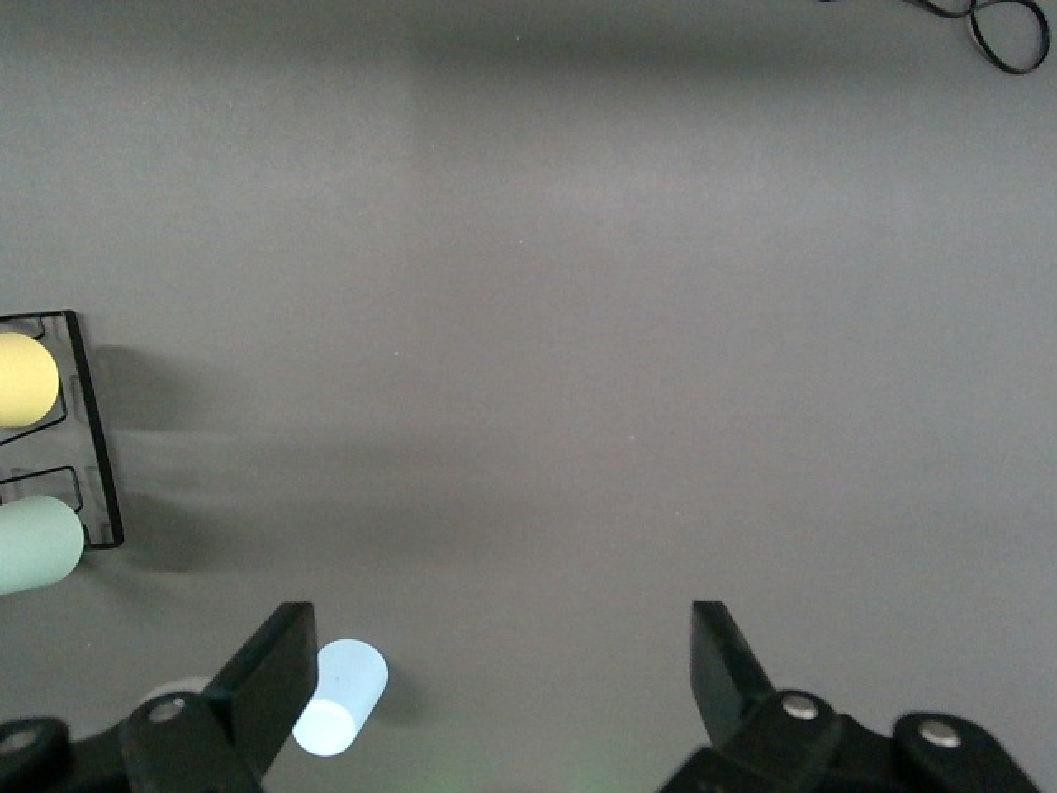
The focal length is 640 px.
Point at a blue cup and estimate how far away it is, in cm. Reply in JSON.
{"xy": [337, 696], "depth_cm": 56.2}
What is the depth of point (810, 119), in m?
0.530
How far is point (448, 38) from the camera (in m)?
0.518
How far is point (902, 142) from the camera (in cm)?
53.4
